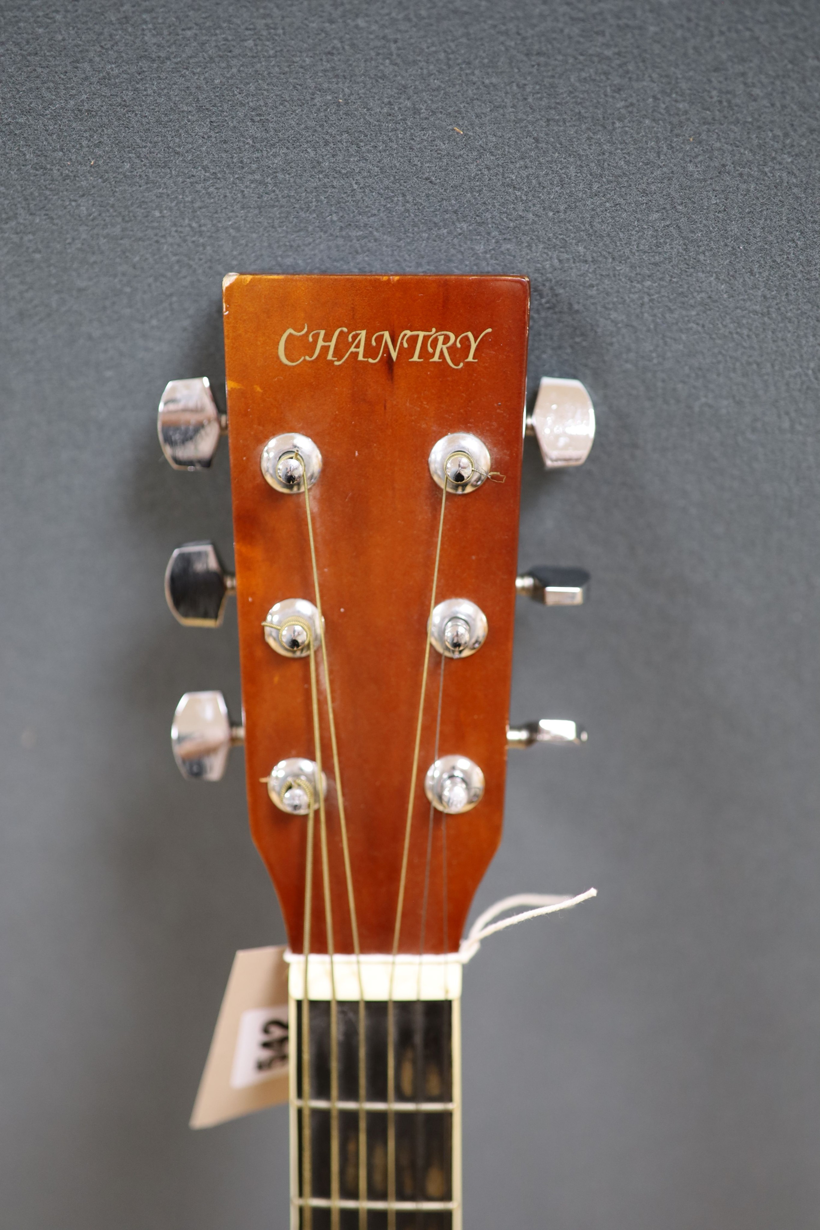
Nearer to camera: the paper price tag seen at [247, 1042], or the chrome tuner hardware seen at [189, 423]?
the chrome tuner hardware
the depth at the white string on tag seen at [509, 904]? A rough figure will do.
approx. 282 mm
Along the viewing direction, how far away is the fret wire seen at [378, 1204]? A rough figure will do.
approx. 259 mm
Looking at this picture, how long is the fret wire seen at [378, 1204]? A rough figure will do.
approx. 42 mm
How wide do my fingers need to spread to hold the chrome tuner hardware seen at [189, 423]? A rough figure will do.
approx. 16 mm
